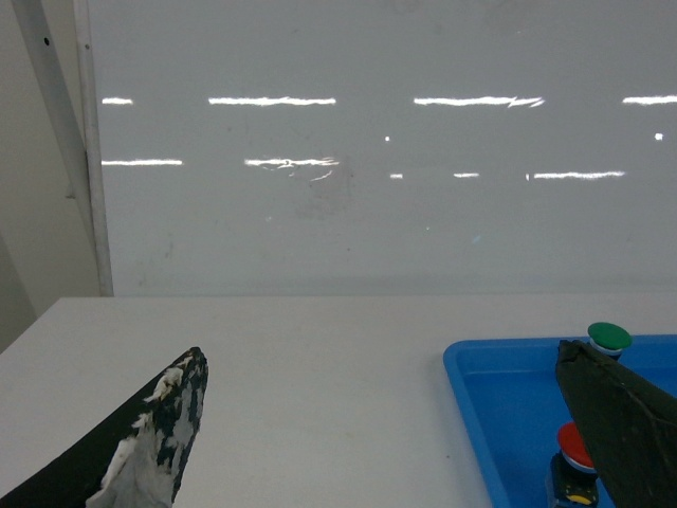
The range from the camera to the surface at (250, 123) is 60.1 centimetres.
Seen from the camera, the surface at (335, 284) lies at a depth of 66.0 centimetres.
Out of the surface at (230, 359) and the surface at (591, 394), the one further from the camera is the surface at (230, 359).
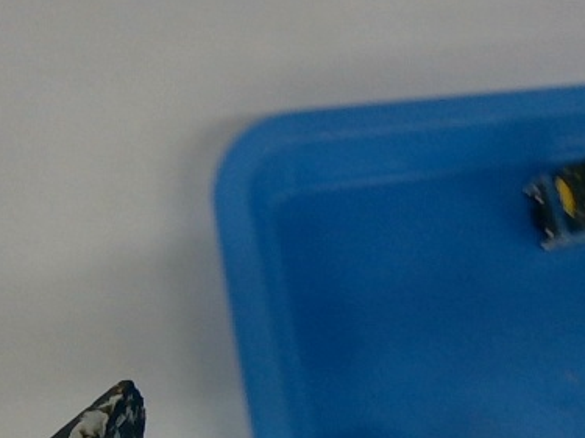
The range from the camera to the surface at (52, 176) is 25.7 centimetres.
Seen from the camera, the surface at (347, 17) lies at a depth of 30.0 centimetres.
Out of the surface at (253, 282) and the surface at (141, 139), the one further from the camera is the surface at (141, 139).
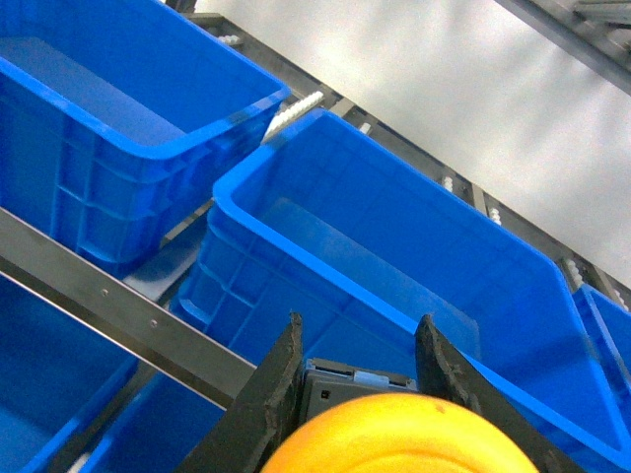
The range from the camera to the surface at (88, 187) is 30.8 centimetres.
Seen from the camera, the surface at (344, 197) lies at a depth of 59.9 centimetres.
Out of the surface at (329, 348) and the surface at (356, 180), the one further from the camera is the surface at (356, 180).
